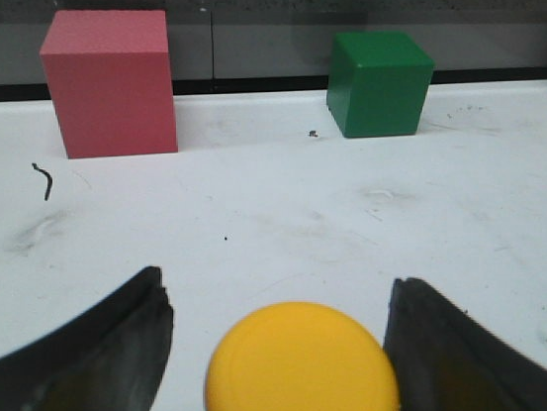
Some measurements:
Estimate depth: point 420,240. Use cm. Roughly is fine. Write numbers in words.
Twenty-four centimetres.
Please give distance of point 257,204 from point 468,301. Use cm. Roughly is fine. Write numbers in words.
Eleven centimetres.
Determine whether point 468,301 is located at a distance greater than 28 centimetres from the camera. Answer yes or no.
No.
